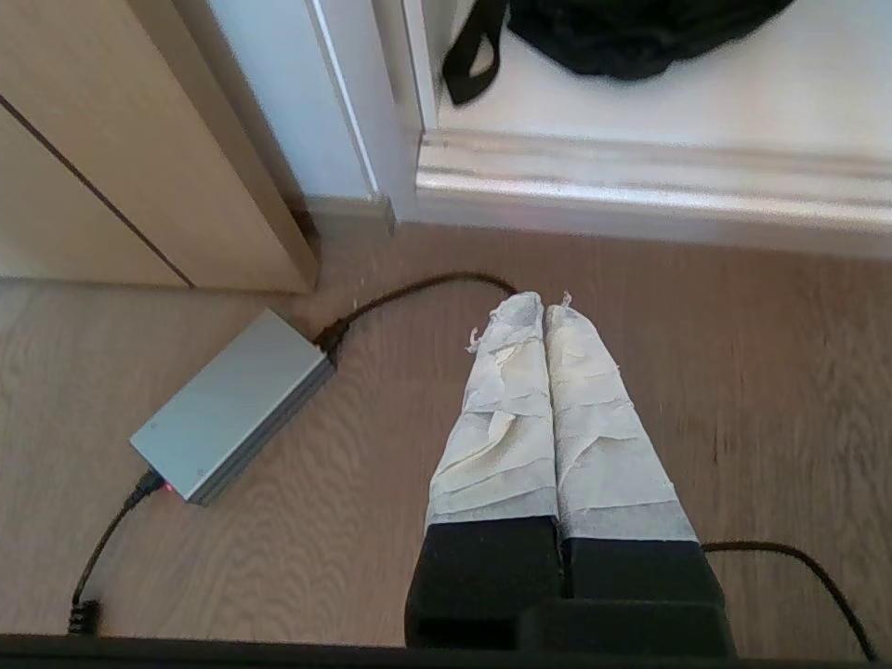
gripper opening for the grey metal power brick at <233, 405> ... 0.110 m
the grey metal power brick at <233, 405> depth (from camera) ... 0.666 m
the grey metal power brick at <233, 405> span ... 0.211 m
